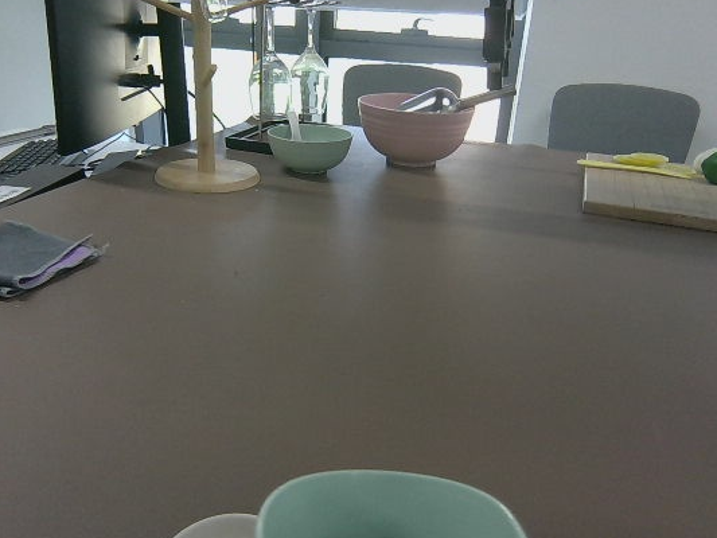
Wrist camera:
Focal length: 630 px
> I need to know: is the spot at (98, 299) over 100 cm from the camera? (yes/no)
No
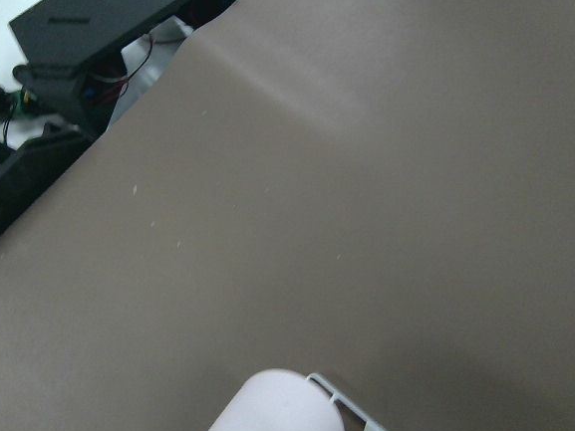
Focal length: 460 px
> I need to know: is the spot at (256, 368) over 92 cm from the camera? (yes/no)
No
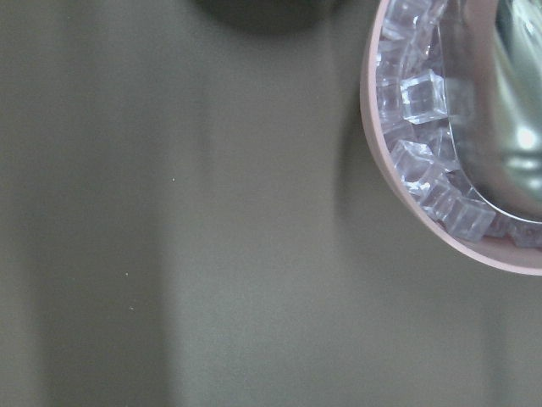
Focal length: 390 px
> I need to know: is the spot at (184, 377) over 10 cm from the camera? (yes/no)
Yes
